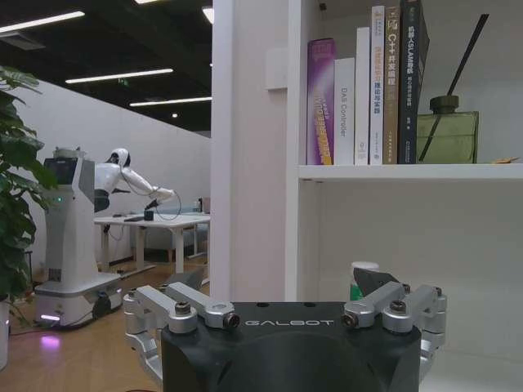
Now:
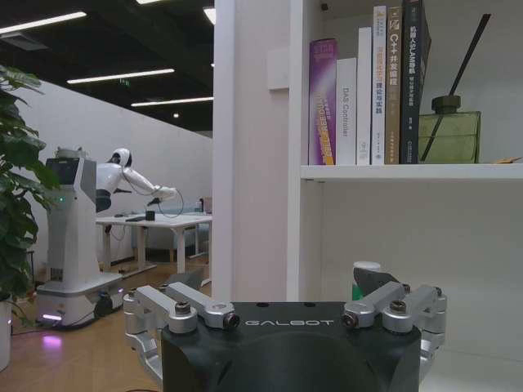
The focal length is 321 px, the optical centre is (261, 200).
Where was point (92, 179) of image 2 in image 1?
[91, 179]
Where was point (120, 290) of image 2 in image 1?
[118, 290]
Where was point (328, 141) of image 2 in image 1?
[327, 141]
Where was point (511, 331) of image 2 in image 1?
[509, 331]
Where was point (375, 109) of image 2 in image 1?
[373, 109]
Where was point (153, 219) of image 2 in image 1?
[151, 219]
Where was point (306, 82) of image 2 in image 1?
[305, 82]
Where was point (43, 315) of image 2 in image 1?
[41, 315]
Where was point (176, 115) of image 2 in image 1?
[174, 115]
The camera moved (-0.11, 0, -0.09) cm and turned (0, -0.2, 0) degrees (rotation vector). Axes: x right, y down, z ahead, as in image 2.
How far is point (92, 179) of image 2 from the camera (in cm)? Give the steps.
In image 1: (91, 179)
Lens distortion: small
Corrected for the turn = (91, 179) rotated by (0, 0.2, 0) degrees = (92, 179)
Disparity in x = 92 - 92 = 0 px, too small to triangulate
Depth: about 242.6 cm
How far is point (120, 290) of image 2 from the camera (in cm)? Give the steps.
In image 1: (118, 290)
Lens distortion: small
Corrected for the turn = (118, 290) rotated by (0, 0.2, 0) degrees = (119, 290)
Disparity in x = 119 - 120 = -1 px, too small to triangulate
Depth: about 267.5 cm
